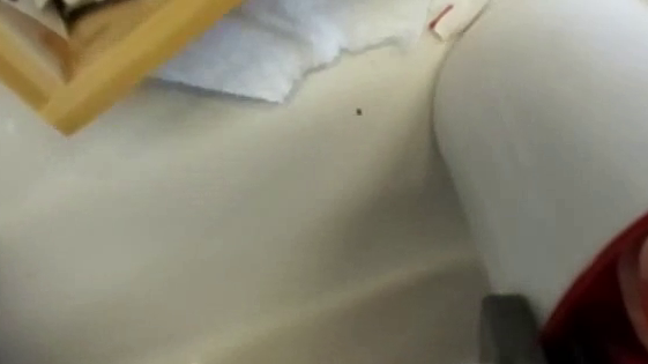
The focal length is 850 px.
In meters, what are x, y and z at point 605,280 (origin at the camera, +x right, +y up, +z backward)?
(0.051, -0.018, -0.149)

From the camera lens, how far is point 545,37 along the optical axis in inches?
7.86

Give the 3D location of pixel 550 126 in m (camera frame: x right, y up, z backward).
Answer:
(0.046, 0.011, -0.171)

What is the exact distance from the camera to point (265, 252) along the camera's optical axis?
26.5cm

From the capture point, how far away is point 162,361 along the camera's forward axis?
278 mm

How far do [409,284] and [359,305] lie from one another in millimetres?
18

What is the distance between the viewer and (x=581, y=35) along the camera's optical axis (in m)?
0.19

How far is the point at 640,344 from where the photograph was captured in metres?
0.15

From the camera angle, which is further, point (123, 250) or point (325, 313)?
point (325, 313)

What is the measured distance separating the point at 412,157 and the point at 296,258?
0.05 meters

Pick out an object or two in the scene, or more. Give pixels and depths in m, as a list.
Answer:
- mug (606, 101): 0.164 m

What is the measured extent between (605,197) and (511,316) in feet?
0.09

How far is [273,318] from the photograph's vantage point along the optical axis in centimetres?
27.9

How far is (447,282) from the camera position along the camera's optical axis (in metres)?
0.29

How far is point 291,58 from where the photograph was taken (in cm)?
23.1

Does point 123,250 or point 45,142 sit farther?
point 123,250

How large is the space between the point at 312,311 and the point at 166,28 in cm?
14.3

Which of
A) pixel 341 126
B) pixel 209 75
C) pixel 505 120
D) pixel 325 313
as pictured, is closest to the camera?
pixel 505 120
